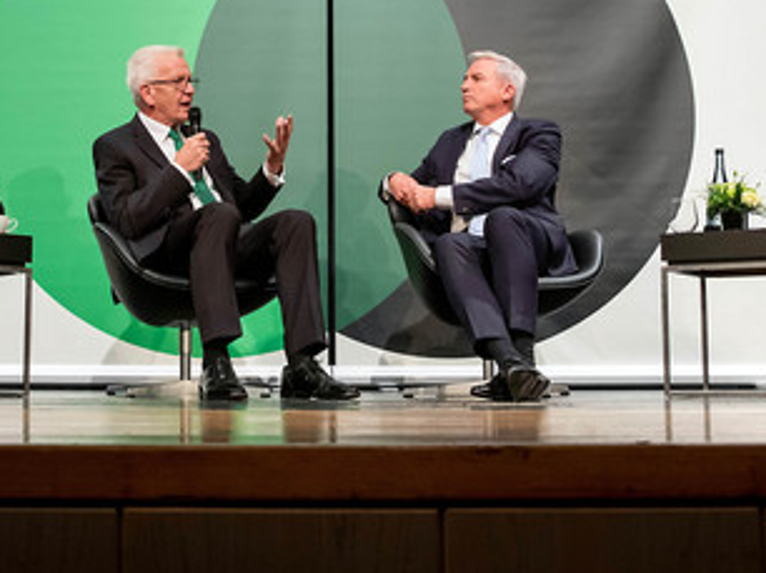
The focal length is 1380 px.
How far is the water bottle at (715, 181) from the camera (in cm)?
437.5
